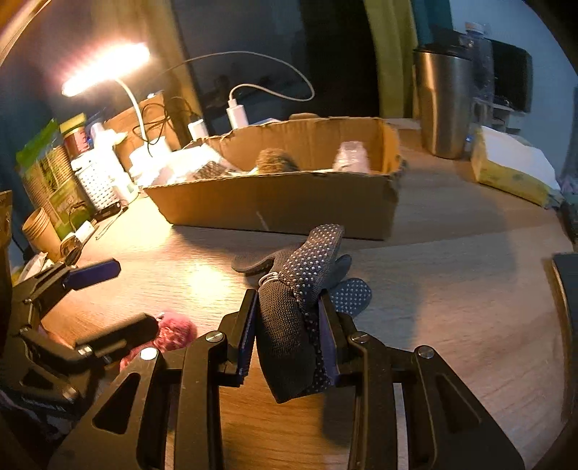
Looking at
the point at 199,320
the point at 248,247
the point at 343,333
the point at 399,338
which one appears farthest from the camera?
the point at 248,247

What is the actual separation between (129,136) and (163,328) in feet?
1.515

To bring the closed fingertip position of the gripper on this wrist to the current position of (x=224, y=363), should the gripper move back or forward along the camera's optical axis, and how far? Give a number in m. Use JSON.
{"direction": "back", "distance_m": 0.060}

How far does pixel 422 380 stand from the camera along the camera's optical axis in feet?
0.165

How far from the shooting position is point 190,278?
0.631 feet

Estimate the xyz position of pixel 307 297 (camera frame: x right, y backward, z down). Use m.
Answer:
(0.011, -0.107, 0.030)

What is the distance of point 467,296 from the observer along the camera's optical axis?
0.117 m

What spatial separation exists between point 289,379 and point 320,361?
0.019 meters

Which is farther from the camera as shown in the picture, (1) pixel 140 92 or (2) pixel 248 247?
(1) pixel 140 92

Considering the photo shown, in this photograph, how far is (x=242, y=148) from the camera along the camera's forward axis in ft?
0.917

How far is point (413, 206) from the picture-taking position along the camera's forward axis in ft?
0.634

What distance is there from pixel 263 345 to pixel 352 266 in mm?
96

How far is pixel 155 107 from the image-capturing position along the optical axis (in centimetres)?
35.1

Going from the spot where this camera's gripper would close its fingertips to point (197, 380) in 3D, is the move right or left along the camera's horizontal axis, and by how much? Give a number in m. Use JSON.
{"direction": "left", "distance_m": 0.028}

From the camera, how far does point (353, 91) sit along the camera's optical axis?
0.732 m

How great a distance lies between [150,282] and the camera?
0.649 feet

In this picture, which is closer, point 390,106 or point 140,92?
point 140,92

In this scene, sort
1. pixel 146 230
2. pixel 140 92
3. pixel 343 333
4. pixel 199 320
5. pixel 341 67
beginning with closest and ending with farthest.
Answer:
1. pixel 343 333
2. pixel 199 320
3. pixel 146 230
4. pixel 140 92
5. pixel 341 67

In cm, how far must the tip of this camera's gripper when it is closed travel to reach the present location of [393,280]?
8.0

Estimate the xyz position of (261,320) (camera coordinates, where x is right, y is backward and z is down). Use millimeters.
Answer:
(-12, -102, 41)

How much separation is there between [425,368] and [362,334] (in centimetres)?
3.0

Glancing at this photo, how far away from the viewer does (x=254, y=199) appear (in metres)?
0.175

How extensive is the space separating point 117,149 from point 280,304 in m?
0.522

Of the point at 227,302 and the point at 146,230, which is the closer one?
the point at 227,302

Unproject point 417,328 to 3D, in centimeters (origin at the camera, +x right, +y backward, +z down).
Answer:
(8.5, -11.6, 5.9)

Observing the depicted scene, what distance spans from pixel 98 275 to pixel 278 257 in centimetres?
16.2

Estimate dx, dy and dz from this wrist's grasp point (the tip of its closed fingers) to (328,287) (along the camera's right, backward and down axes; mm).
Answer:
(25, 0, -6)
